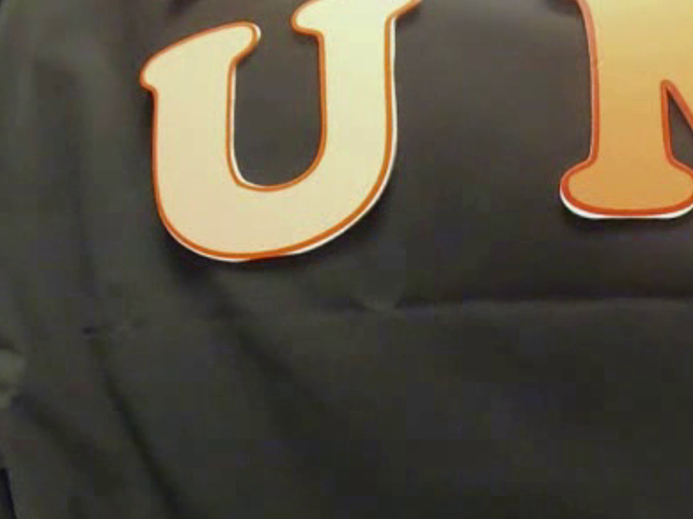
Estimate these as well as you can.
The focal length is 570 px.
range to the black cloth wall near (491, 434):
19 inches.
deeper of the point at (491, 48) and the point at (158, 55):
The point at (158, 55).
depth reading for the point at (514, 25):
20 inches.
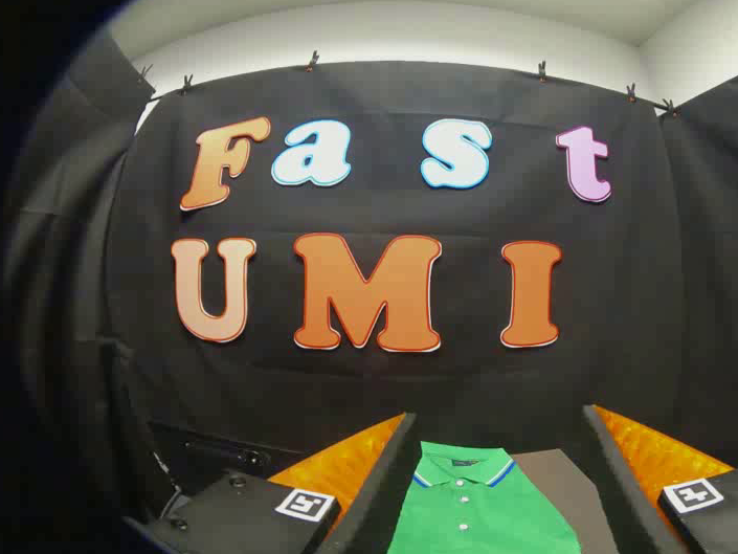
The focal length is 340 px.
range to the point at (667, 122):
29 inches.
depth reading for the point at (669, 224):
29 inches.
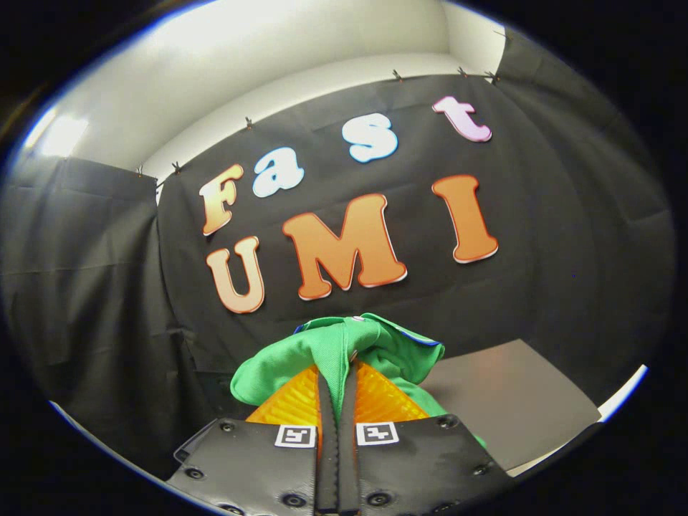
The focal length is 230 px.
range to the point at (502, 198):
19 inches.
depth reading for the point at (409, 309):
20 inches.
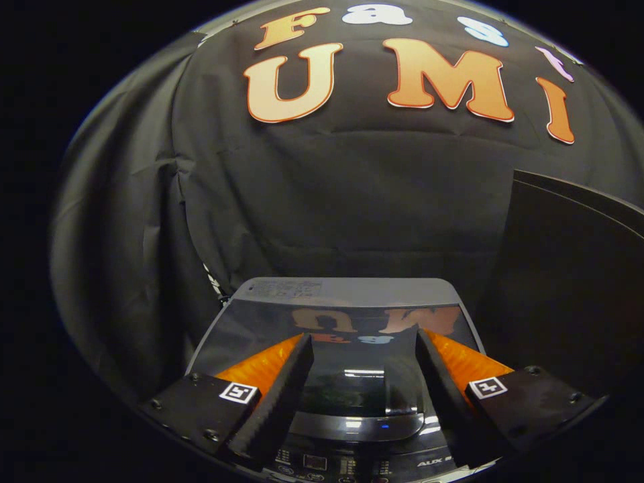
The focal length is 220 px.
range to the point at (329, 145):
21 inches.
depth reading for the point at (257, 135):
23 inches.
